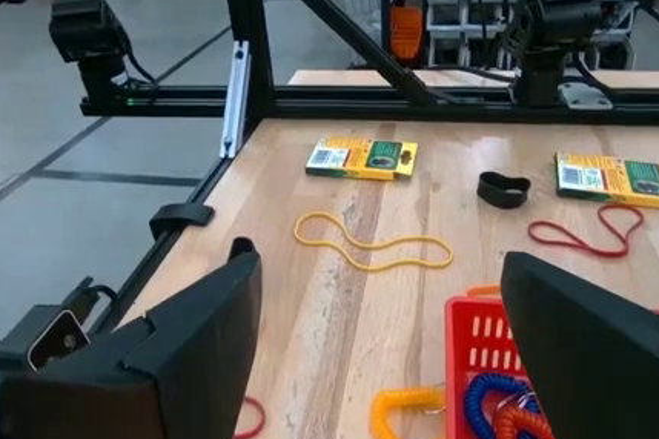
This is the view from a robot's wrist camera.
- Should the hand be moved left or right to match up with the red basket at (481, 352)?
= right
- How much more must the gripper move forward for its fingers to be level with the red basket in metres? No need to be exact. Number only.
= 0.16
